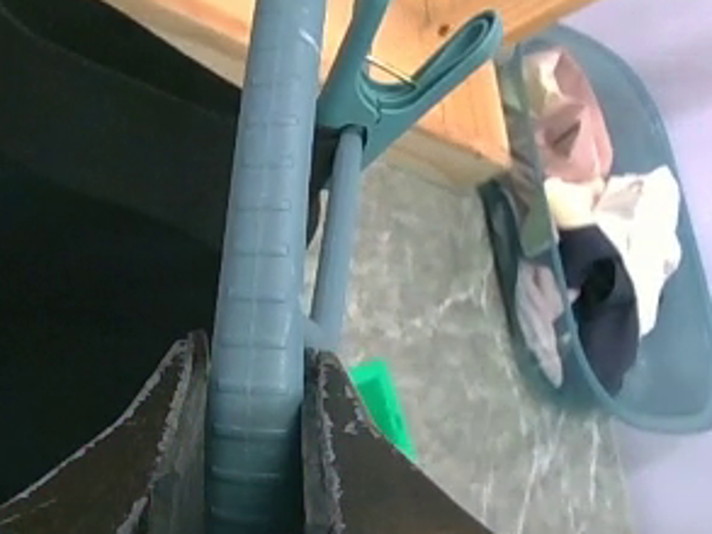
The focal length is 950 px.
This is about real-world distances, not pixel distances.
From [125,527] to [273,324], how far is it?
0.159 feet

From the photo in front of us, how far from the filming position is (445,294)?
73.1cm

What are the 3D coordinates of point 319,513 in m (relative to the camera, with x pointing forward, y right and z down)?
(0.085, -0.003, 0.022)

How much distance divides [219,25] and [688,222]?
22.12 inches

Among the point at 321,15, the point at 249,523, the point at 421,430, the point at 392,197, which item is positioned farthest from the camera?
the point at 392,197

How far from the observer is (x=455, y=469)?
26.55 inches

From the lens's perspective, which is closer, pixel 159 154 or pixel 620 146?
pixel 159 154

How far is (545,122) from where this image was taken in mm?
799

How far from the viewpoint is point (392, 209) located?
0.709 m

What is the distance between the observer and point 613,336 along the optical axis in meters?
0.804

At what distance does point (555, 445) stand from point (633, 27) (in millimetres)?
464

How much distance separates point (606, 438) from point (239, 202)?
0.794m

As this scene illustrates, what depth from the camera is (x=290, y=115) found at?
13.1 centimetres

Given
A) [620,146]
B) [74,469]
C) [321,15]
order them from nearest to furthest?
1. [74,469]
2. [321,15]
3. [620,146]

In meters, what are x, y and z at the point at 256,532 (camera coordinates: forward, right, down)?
(0.118, -0.012, 0.033)

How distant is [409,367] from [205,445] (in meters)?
0.556

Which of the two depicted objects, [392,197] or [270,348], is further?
[392,197]

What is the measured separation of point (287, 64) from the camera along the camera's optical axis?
13.3 cm

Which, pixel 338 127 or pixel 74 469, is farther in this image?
pixel 338 127

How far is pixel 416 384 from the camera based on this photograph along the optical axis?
0.668 m

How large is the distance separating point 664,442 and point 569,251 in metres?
0.253

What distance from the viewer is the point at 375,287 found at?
0.664 metres

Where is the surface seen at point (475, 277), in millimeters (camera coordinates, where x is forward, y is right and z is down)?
(774, 95, 9)
